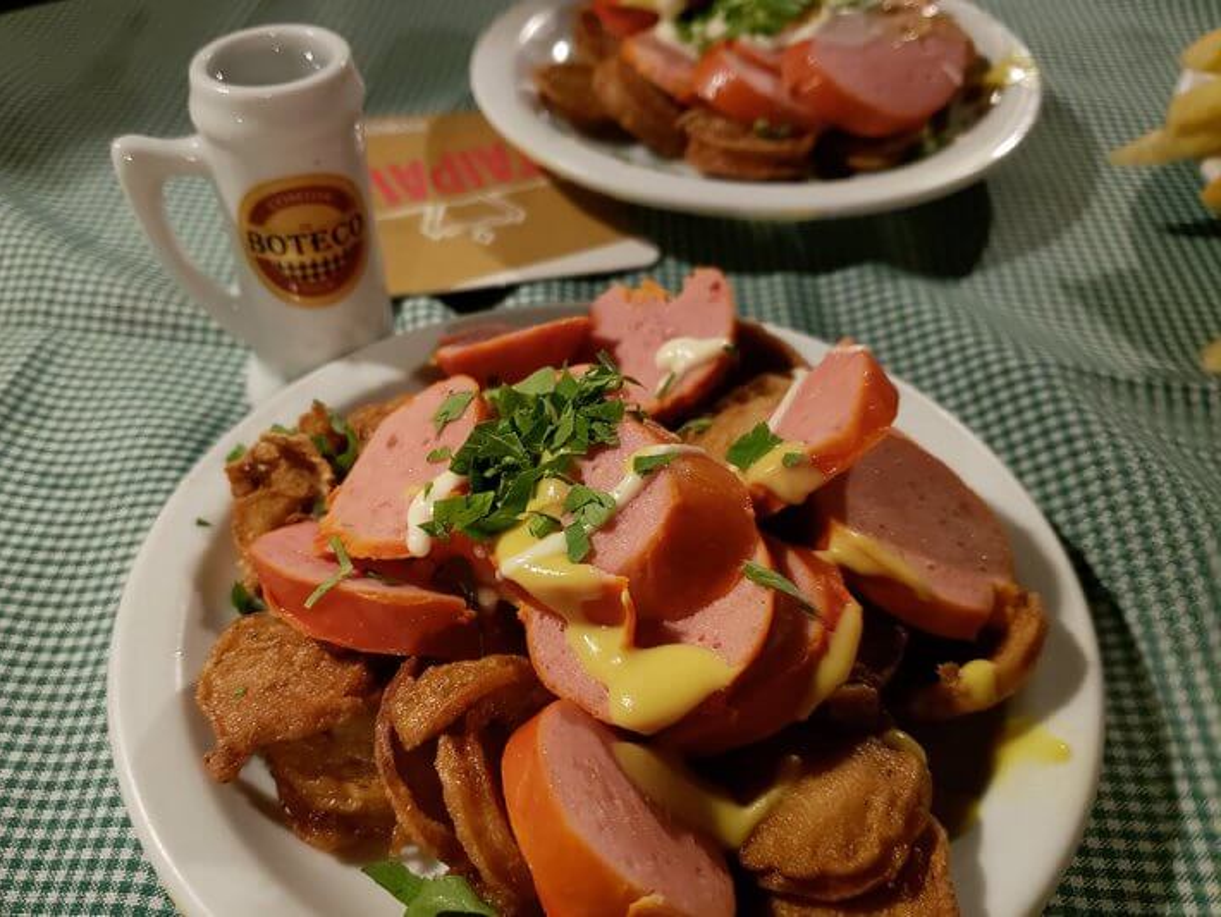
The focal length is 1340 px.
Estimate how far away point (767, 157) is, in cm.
46.1
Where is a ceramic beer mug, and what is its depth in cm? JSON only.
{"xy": [274, 195], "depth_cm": 35.4}
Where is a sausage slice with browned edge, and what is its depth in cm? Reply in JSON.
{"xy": [699, 628], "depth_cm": 26.2}
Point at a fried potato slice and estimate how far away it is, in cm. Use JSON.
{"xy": [841, 819], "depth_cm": 24.6}
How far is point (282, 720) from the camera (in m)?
0.271
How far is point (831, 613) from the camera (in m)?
0.260
